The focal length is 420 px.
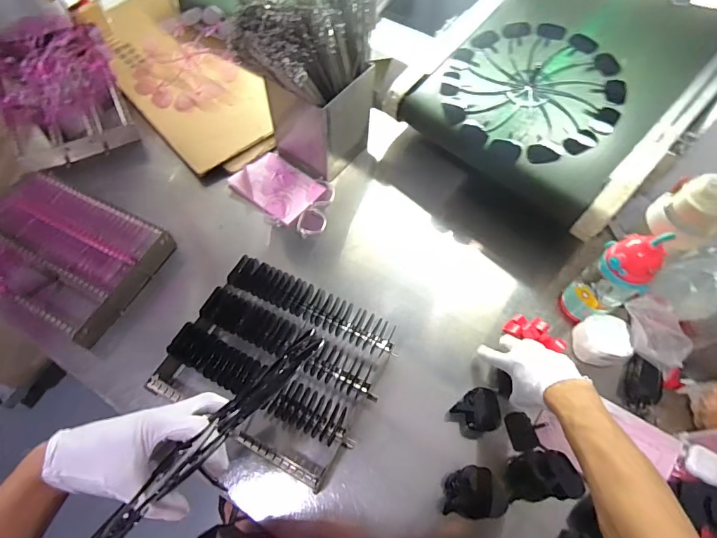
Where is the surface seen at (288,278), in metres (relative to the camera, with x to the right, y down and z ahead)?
(-0.119, 0.017, 0.704)

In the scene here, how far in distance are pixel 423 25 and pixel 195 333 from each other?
1.225 meters

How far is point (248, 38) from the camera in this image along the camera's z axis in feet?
2.141

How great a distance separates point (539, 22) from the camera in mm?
903

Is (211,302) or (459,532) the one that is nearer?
(211,302)

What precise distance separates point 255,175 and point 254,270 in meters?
0.276

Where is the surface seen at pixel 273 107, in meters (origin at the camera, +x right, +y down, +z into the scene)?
(-0.177, -0.333, 0.862)

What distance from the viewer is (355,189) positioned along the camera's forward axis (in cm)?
95.3

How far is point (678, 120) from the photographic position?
784 millimetres

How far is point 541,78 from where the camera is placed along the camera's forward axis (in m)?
0.851

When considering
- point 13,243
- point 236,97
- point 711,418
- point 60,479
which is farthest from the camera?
point 236,97

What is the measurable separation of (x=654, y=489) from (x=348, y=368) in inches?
14.92

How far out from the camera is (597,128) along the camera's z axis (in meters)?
0.798

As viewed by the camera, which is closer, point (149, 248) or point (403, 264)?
point (149, 248)

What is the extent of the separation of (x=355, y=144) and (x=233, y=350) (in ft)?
1.726

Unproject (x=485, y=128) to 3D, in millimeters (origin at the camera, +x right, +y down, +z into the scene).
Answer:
(243, -269, 825)

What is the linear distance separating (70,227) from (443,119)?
0.742 m

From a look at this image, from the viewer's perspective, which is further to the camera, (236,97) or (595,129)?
(236,97)

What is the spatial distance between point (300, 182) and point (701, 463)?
0.825 meters

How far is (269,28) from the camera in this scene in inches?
24.57

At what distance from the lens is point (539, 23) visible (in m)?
0.903

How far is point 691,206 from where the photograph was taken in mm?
614

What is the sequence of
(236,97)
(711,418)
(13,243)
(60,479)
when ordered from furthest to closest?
1. (236,97)
2. (13,243)
3. (711,418)
4. (60,479)
